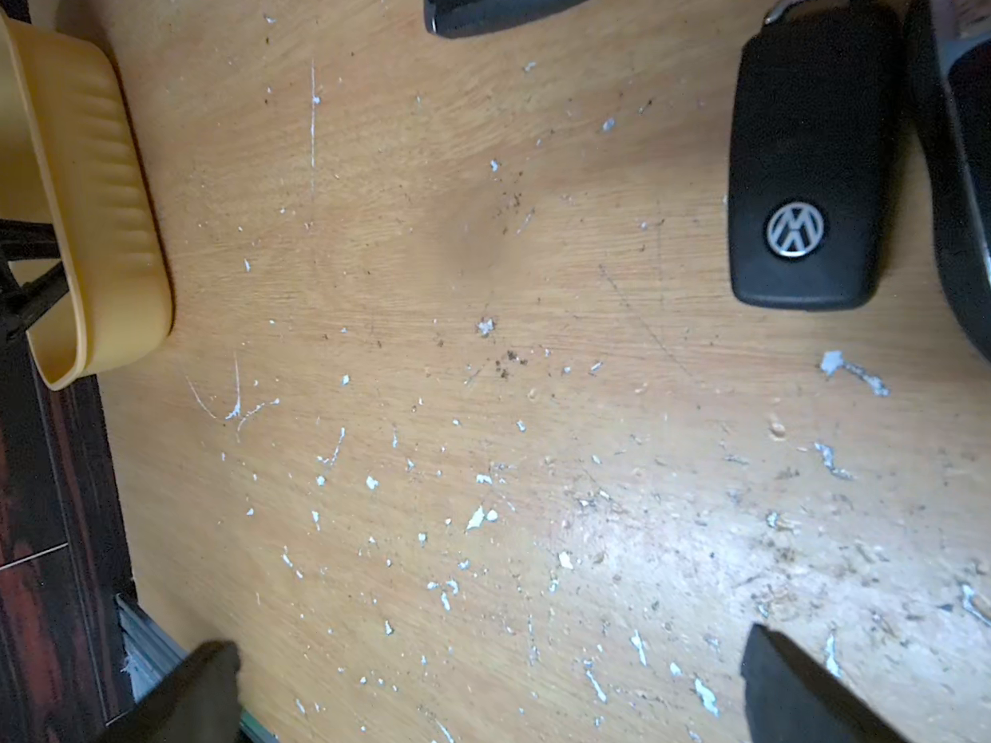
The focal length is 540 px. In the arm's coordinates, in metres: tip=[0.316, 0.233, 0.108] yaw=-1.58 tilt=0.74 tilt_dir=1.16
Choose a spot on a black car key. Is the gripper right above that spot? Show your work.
Black car key: at (818, 83)
Going straight down, the gripper lands at: (687, 480)
Offset right in the picture ≈ 0.027 m
Offset up in the picture ≈ 0.102 m
Picture right, in the arm's axes = (cos(yaw), sin(yaw)) = (cos(-1.58), sin(-1.58)) = (-0.009, -1.000)
Picture up, in the arm's axes = (-sin(yaw), cos(yaw)) = (1.000, -0.009)
Move = offset right × picture right + offset up × picture up = 0.027 × (-0.009, -1.000) + 0.102 × (1.000, -0.009) = (0.102, -0.028) m
Goal = tip + move = (0.316, 0.233) + (0.102, -0.028) = (0.418, 0.205) m
Distance to move = √(0.102² + (-0.028)²) = 0.106 m
Lined up (within 0.02 m)? 0.106 ≥ 0.02, so no
